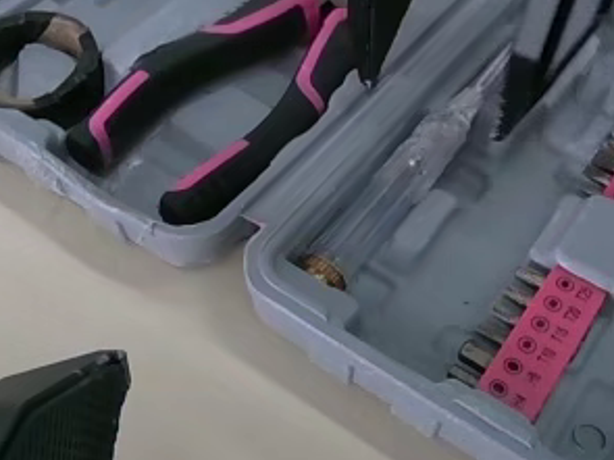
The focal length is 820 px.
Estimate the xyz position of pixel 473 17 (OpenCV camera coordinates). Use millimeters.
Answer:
(56, -72, 283)

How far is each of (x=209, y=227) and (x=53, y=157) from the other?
0.05 meters

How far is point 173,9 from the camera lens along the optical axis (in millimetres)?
282

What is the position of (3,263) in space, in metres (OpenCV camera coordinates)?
(-0.085, 0.010, 0.230)

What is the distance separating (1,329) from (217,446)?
6.7cm

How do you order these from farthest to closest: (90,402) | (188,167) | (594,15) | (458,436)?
(188,167) → (594,15) → (458,436) → (90,402)

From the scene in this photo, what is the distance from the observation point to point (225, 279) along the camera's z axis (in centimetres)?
22.9

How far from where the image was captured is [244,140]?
0.24 meters

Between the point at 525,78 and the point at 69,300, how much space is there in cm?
13.9

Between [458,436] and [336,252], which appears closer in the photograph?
[458,436]

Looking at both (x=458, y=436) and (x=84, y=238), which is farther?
(x=84, y=238)

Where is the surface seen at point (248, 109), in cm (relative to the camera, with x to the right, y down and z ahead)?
(-1.9, -3.7, 26.3)

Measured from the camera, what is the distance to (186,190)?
0.23 m

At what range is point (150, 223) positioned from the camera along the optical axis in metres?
0.22

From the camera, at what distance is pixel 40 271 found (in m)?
0.23

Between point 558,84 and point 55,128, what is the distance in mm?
157

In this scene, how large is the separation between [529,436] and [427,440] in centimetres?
2.9

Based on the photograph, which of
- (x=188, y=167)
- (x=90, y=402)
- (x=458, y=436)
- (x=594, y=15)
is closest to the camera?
(x=90, y=402)

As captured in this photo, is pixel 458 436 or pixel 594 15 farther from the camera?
pixel 594 15

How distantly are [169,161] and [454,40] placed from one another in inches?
4.02

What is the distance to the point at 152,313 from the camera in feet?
0.72

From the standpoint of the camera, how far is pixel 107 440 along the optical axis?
9.4cm

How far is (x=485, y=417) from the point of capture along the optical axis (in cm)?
18.4
